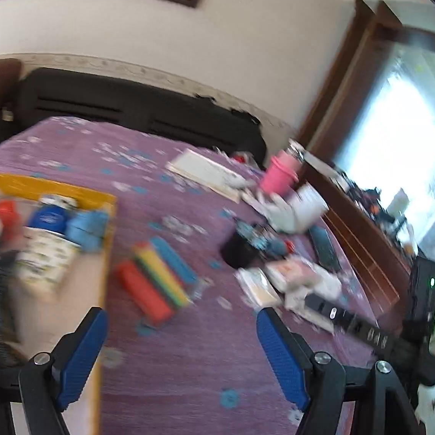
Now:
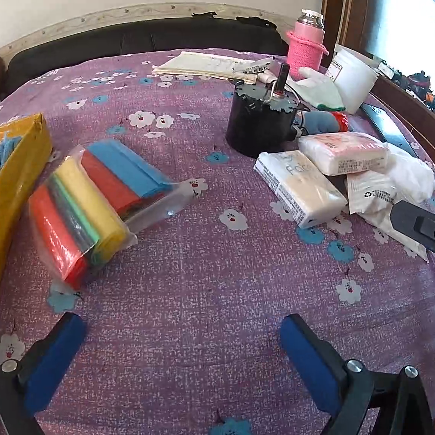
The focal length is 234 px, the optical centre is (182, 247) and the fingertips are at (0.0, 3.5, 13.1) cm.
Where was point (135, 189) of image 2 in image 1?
[182, 278]
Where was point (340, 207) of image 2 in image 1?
[278, 304]
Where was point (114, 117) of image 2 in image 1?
[152, 213]
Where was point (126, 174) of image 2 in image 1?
[177, 268]
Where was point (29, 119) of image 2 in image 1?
[100, 193]
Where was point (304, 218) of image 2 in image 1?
[259, 307]
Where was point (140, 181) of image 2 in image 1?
[184, 274]
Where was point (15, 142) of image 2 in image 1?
[107, 219]
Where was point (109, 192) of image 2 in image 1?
[172, 278]
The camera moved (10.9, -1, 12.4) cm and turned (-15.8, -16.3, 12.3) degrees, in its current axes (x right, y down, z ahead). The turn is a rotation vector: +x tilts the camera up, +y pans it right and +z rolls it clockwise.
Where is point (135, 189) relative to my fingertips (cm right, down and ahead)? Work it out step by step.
Match in image 1: (182, 278)
Lens distortion: small
With the camera's turn undone = (182, 278) rotated by (15.8, 16.3, -12.3) degrees = (250, 205)
Disparity in x = 250 - 135 = 115 px
Pixels from centre = 250 - 182 = 68 px
Depth = (focal length * move right - pixels from centre * move ahead) / disparity = (234 * 10.9 - 68 * 12.4) / 115 = (2550.6 - 843.2) / 115 = 1707.4 / 115 = 14.8 cm
Right of the camera ~ -3.1 cm
Down from the camera ~ -3.8 cm
From the fingertips = (right, down, depth) - fingertips = (-3.1, -3.8, 14.8) - (0.0, 3.5, 13.1) = (-3.1, -7.3, 1.7) cm
If I closed now, would that point be between the fingertips? no
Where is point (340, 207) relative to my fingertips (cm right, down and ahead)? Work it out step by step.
Match in image 1: (278, 304)
Lens distortion: too large to triangulate
Depth by eye ~ 14.0 cm
Right of the camera ~ 11.4 cm
Down from the camera ~ -2.9 cm
From the fingertips = (right, down, depth) - fingertips = (11.4, -2.9, 14.0) - (0.0, 3.5, 13.1) = (11.4, -6.4, 0.9) cm
If I closed now, would that point be between the fingertips? no
